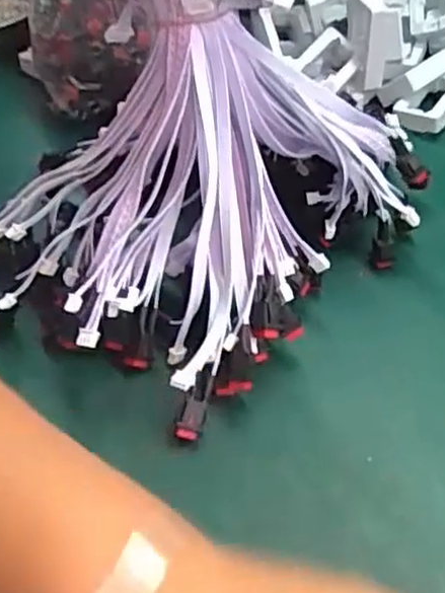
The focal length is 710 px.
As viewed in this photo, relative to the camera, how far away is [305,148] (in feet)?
1.392

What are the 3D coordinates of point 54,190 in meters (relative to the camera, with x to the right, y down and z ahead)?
(-0.095, -0.061, 0.425)

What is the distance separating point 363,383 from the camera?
1.247 ft

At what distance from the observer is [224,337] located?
1.191 feet

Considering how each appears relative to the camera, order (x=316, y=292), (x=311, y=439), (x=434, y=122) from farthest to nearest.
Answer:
1. (x=434, y=122)
2. (x=316, y=292)
3. (x=311, y=439)

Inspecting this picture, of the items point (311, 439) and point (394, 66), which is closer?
point (311, 439)

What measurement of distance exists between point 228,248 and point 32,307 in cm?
11.5

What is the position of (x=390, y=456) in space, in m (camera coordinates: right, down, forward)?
(0.086, 0.081, 0.351)

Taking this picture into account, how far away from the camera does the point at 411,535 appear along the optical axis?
12.81 inches

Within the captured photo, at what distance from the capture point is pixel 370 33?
536mm

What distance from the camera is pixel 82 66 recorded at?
535 millimetres

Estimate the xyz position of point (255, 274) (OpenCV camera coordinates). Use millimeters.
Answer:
(18, -11, 368)

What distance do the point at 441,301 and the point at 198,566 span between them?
25.6 centimetres

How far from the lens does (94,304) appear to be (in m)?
0.370

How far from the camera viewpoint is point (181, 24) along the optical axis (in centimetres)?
35.4

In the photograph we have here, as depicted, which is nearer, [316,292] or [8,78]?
[316,292]

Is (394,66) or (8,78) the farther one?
(8,78)

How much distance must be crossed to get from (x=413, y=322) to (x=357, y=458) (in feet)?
0.316

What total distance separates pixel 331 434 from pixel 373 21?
33.0 centimetres

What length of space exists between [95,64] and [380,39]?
8.49 inches

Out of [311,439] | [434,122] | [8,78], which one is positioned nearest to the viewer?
[311,439]

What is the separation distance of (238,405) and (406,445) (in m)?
0.090

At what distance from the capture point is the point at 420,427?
0.362 m
